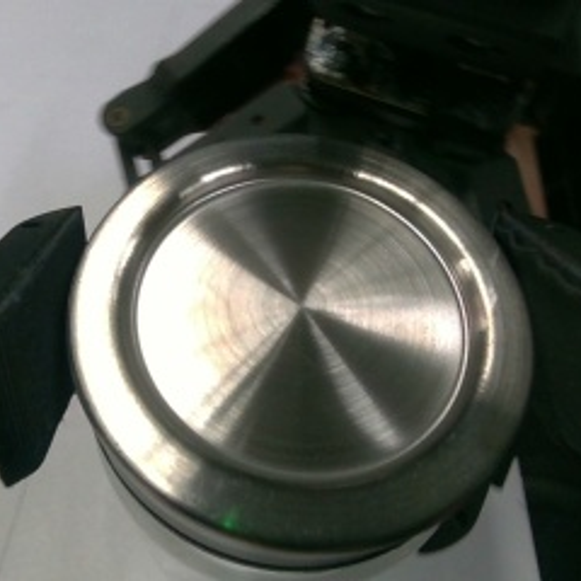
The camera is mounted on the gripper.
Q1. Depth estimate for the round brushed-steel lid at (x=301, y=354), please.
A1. 0.078m

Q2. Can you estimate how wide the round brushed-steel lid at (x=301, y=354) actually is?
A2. 0.069m

